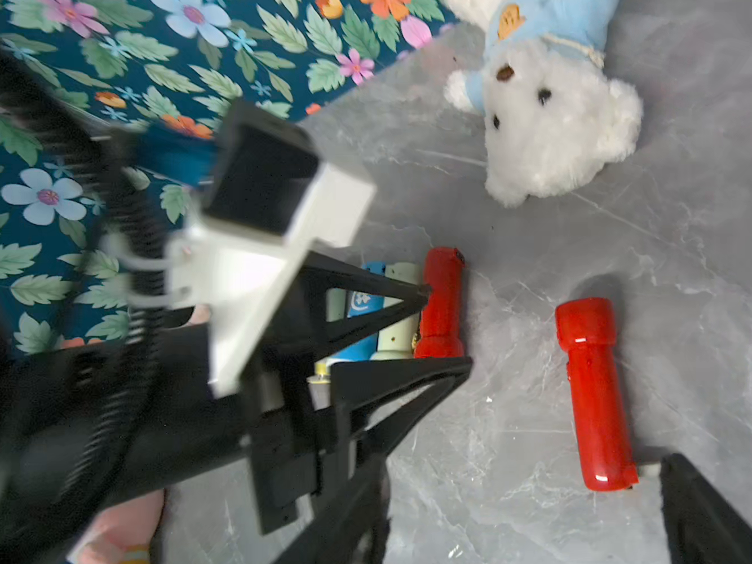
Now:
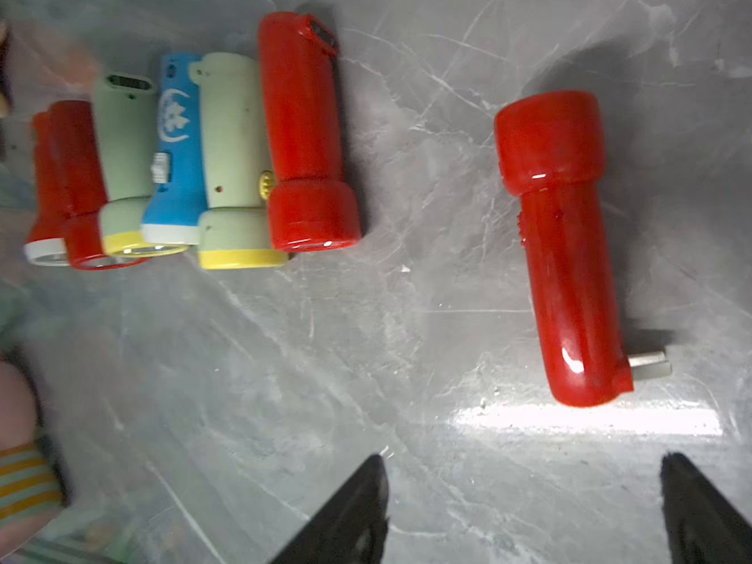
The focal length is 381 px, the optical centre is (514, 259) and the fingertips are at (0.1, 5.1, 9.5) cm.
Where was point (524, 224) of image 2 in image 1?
[570, 369]
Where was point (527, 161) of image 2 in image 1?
[573, 331]
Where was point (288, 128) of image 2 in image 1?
[434, 307]
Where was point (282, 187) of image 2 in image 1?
[424, 340]
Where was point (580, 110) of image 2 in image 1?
[603, 307]
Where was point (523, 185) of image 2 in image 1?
[571, 345]
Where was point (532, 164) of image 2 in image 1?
[576, 333]
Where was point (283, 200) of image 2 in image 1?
[424, 348]
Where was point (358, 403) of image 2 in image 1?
[440, 506]
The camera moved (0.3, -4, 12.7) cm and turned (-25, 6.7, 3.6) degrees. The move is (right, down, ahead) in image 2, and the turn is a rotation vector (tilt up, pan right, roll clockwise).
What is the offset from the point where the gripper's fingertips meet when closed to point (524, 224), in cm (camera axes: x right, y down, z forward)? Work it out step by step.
In image 1: (570, 369)
Lens distortion: small, but non-square pixels can throw off triangulation
Depth ≈ 16.2 cm
Right of the camera = (x - centre x) * depth / focal length = (524 - 514) * 16.2 / 381 = 0.4 cm
Down from the camera = (y - centre y) * depth / focal length = (224 - 259) * 16.2 / 381 = -1.5 cm
Offset = (right, down, depth) - fingertips = (0.4, -1.5, 16.2) - (0.1, 5.1, 9.5) = (0.3, -6.6, 6.7) cm
Between the fingers? no
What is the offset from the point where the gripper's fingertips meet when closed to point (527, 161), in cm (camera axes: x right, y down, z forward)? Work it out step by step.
In image 1: (573, 331)
Lens distortion: small
With the camera's turn undone = (573, 331) rotated by (25, -6.7, -3.6) degrees = (527, 159)
Shift in y = 159 - 161 = -2 px, too small to triangulate
Depth ≈ 15.1 cm
Right of the camera ≈ 0.5 cm
Down from the camera ≈ -3.6 cm
Offset = (right, down, depth) - fingertips = (0.5, -3.6, 15.1) - (0.1, 5.1, 9.5) = (0.4, -8.7, 5.6) cm
Between the fingers? no
